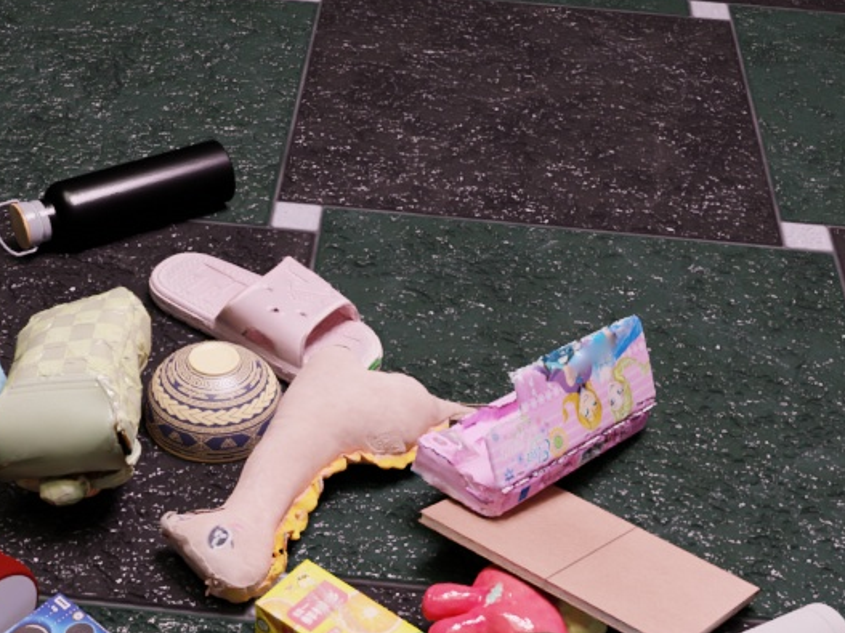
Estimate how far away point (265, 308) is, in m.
1.234
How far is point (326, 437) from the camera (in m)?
1.080
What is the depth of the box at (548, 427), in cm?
113.0
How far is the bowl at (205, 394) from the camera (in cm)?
117.9
